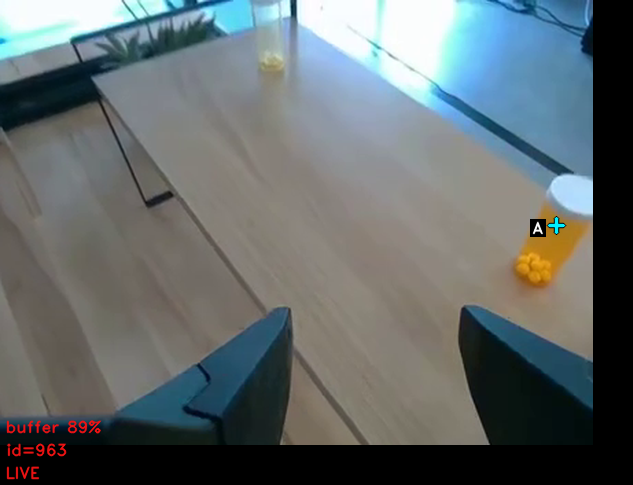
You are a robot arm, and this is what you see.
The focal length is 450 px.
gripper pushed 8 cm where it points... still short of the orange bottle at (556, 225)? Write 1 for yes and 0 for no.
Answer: 1
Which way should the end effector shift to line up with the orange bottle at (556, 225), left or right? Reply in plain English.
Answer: Right!
